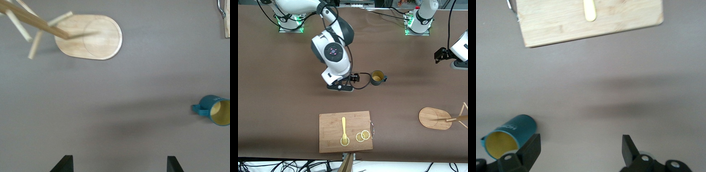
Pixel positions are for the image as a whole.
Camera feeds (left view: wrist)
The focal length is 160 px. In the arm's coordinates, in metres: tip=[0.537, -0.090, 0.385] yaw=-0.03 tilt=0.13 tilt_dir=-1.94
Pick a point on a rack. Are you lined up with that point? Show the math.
Rack: at (90, 36)
Where the gripper would land: (132, 93)
Error right in the image ≈ -0.132 m
Error up in the image ≈ 0.185 m
Image right, in the arm's axes = (cos(yaw), sin(yaw)) = (cos(-0.03), sin(-0.03)) = (1.000, -0.030)
Image up, in the arm's axes = (-sin(yaw), cos(yaw)) = (0.030, 1.000)
Move = error right · image right + error up · image up = -0.132 · (1.000, -0.030) + 0.185 · (0.030, 1.000) = (-0.126, 0.189) m
New position = tip + move = (0.537, -0.090) + (-0.126, 0.189) = (0.411, 0.099) m
Distance to move = √((-0.126)² + 0.189²) = 0.227 m
Lined up (within 0.02 m)? 0.227 ≥ 0.02, so no
